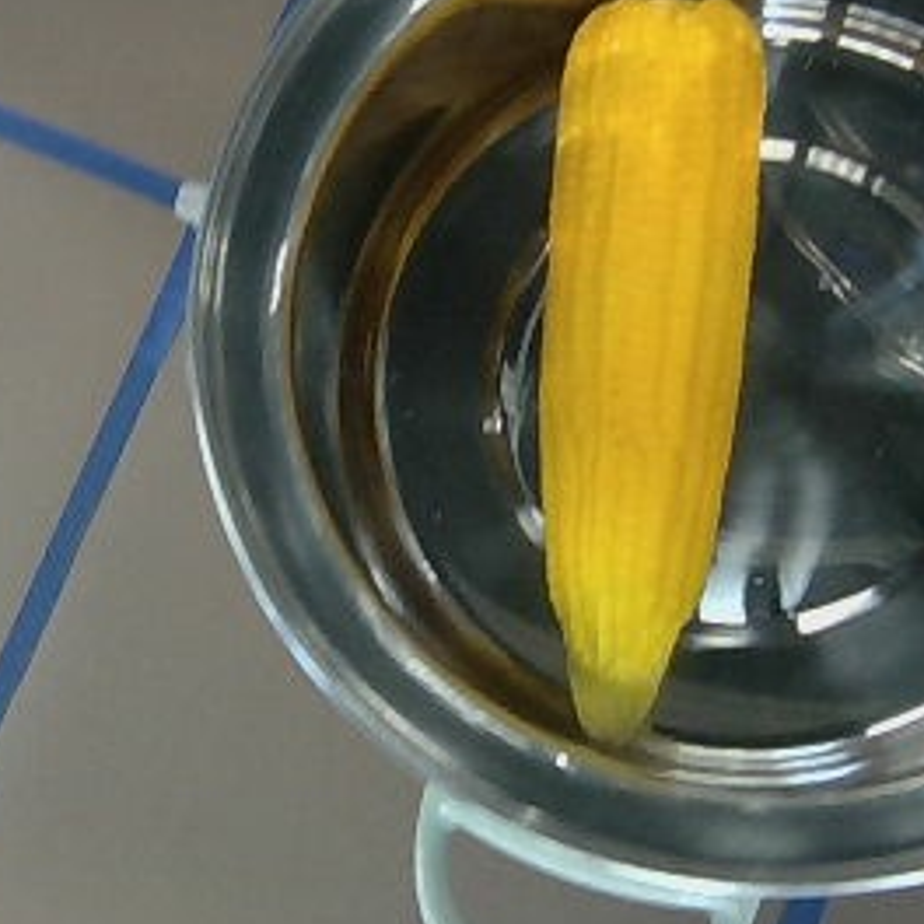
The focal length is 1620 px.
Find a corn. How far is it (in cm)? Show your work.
Location: (663, 92)
Endpoints: (543, 361), (739, 374)
Size in pixels = sqrt((739 - 543)^2 + (374 - 361)^2) = 196 px
Real size ≈ 4.7 cm
Distance from the camera = focal length * real size / size in pixels = 1620 * 4.7 / 196 = 38.8 cm
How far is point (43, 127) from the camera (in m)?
0.506
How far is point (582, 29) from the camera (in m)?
0.394
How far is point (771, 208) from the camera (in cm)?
43.2
